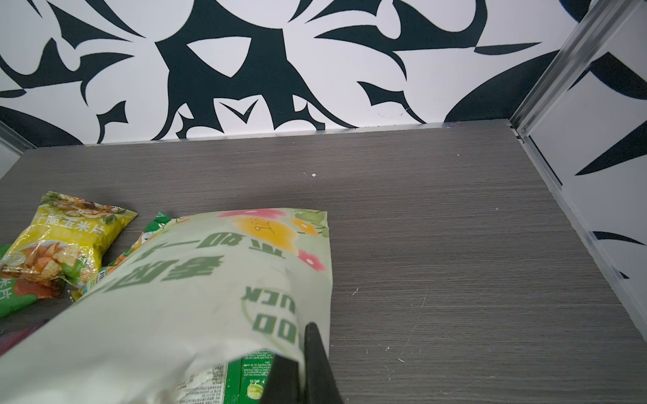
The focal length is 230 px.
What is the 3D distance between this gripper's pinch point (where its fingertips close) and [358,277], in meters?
0.251

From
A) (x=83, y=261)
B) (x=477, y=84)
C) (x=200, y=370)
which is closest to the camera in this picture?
(x=200, y=370)

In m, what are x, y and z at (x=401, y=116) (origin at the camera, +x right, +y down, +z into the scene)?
(0.203, -0.181, 0.495)

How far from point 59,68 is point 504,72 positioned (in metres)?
0.850

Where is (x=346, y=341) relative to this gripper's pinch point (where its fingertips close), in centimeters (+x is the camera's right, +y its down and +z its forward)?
(5.0, 11.5, 19.5)

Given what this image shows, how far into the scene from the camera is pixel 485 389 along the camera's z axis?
0.253 meters

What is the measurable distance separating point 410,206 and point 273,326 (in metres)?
0.358

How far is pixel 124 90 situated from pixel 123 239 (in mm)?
295

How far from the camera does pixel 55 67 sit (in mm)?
437

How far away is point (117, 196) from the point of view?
454 millimetres

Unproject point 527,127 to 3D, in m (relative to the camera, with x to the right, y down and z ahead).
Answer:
(0.456, -0.151, 0.471)

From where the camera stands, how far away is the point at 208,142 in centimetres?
51.5

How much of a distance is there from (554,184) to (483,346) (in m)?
0.354

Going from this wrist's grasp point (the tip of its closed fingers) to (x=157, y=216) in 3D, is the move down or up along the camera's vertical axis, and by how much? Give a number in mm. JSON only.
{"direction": "up", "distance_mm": 31}

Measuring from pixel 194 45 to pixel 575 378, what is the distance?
689 mm

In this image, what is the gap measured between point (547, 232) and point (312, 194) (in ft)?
1.193

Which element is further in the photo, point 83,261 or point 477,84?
point 477,84

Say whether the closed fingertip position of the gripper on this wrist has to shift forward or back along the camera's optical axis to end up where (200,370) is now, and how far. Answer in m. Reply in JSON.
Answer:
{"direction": "back", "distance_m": 0.021}

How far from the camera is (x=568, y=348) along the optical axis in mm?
266

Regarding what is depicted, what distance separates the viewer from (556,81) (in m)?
0.405

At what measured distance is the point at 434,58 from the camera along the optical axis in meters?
0.406

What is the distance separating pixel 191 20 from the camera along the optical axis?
0.374 meters

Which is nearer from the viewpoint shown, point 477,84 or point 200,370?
point 200,370

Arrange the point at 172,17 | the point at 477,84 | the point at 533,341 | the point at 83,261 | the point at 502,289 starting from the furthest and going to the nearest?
the point at 477,84
the point at 172,17
the point at 83,261
the point at 502,289
the point at 533,341

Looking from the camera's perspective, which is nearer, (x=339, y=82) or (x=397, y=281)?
(x=397, y=281)

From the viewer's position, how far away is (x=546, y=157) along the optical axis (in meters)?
0.448

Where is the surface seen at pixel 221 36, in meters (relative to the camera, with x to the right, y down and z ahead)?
(-0.151, -0.272, 0.391)
